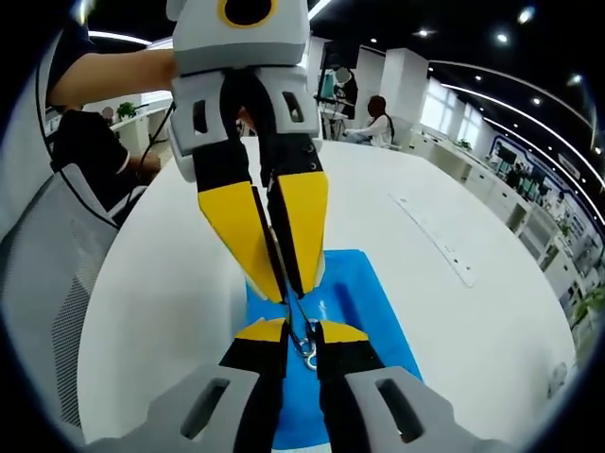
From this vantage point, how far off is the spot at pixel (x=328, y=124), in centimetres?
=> 209.0 cm
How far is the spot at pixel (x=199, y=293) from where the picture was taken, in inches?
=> 7.8 in
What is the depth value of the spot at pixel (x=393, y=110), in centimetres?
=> 316.3 cm
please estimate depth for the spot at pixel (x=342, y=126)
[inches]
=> 84.1 in
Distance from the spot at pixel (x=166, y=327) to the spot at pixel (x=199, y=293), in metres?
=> 0.057 m
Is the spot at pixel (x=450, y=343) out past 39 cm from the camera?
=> no
